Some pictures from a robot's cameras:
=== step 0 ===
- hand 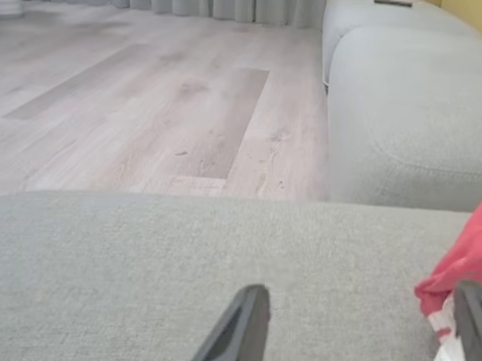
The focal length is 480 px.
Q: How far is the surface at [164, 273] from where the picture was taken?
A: Approximately 314 millimetres.
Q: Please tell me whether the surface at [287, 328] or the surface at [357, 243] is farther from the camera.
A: The surface at [357, 243].
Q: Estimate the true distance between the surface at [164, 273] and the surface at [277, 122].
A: Approximately 1455 millimetres.
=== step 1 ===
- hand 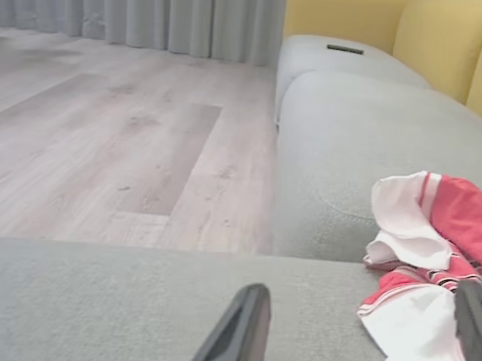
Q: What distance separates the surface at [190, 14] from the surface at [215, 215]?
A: Approximately 2643 millimetres.
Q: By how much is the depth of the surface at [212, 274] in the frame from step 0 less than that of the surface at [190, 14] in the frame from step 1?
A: 3342 millimetres.
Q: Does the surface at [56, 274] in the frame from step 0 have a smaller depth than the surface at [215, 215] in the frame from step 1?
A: Yes.
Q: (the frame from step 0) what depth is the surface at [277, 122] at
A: Approximately 1735 millimetres.
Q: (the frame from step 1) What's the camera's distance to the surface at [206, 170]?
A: Approximately 1630 millimetres.
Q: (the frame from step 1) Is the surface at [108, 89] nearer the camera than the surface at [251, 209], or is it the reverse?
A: The surface at [251, 209].
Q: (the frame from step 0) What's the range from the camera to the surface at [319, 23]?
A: Approximately 3578 millimetres.
